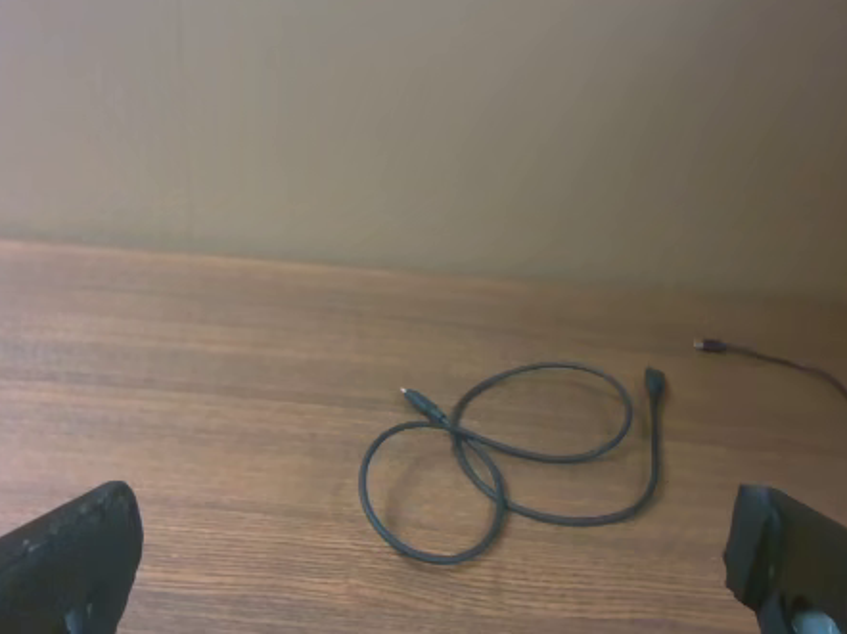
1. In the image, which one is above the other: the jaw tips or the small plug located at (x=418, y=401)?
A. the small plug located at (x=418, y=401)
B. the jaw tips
A. the small plug located at (x=418, y=401)
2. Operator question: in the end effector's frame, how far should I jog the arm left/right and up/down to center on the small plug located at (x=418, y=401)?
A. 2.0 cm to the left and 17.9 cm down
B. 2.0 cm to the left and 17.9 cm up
A. 2.0 cm to the left and 17.9 cm down
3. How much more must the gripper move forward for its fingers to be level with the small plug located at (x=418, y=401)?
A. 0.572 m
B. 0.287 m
B. 0.287 m
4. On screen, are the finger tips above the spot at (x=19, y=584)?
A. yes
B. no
A. yes
